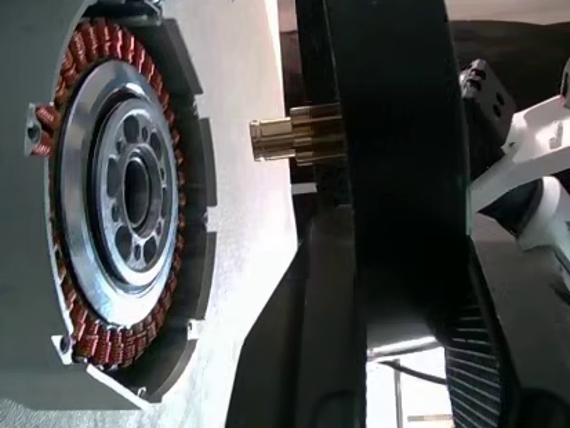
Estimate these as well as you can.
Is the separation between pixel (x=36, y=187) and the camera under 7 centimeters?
No
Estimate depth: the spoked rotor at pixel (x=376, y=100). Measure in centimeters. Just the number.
7.1
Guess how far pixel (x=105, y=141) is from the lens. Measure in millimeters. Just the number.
151
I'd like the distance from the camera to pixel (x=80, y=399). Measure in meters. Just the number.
0.153
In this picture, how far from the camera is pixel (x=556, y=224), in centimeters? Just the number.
25.8
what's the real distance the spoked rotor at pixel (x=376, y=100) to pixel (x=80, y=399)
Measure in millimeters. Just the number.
124
